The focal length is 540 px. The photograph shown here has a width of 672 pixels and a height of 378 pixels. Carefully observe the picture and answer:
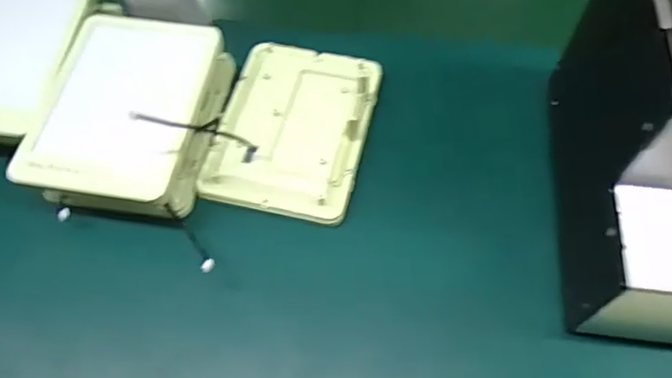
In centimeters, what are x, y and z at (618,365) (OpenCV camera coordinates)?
(16.6, 10.3, 31.9)

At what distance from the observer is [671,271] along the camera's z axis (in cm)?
25.1

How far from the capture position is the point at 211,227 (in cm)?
34.7

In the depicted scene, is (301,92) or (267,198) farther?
(301,92)

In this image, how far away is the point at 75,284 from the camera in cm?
33.0

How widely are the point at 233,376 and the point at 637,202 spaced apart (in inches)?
9.11

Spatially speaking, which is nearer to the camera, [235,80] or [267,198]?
[267,198]

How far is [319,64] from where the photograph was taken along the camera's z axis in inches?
15.87

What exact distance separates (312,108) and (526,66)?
166mm

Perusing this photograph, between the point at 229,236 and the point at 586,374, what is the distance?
0.754ft

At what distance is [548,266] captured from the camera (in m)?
0.34

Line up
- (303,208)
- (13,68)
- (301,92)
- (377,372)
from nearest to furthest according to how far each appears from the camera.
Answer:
(377,372) < (303,208) < (301,92) < (13,68)

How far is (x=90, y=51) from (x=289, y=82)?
0.448ft

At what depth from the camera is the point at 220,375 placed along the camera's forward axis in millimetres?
307

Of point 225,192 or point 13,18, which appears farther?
point 13,18

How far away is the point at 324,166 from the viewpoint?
1.173 ft

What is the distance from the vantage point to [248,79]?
396 mm

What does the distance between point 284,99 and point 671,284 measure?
257 millimetres

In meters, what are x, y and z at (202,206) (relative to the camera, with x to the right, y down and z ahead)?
(-0.088, 0.012, 0.357)

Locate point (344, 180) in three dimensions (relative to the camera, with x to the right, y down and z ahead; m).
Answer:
(0.005, -0.005, 0.357)

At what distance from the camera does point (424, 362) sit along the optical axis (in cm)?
31.7

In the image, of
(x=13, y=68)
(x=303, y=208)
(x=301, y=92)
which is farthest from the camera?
(x=13, y=68)

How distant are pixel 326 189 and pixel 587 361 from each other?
186 mm
